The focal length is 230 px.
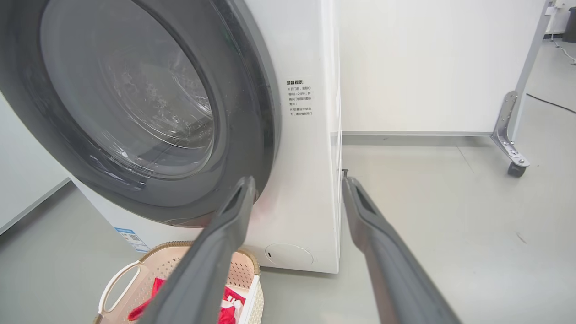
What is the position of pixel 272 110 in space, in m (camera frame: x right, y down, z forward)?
(-0.017, -0.055, 0.246)

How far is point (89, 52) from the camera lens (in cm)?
32.5

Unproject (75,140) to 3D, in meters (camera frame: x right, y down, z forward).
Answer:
(-0.373, -0.038, 0.383)

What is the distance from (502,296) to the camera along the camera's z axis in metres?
0.428

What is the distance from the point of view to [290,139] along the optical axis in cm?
30.0

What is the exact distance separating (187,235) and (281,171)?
1.016 feet

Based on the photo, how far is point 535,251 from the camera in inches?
19.12

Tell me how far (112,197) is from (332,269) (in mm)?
457

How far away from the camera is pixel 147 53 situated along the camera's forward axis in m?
0.318

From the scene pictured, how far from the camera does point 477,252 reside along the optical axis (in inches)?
20.05

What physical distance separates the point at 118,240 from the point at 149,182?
0.484 metres

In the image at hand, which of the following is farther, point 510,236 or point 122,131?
point 510,236

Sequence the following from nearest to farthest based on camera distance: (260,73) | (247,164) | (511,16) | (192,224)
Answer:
1. (260,73)
2. (247,164)
3. (192,224)
4. (511,16)

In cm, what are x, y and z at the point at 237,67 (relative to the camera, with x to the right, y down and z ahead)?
(-5.0, -9.3, 22.3)

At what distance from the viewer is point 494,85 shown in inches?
26.58

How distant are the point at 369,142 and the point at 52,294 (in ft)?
3.758

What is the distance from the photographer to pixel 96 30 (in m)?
0.303

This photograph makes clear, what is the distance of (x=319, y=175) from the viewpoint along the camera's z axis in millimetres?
328

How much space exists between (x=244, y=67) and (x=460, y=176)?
0.791m

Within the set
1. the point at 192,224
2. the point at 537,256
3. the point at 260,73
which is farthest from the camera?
the point at 537,256

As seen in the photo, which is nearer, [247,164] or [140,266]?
[247,164]
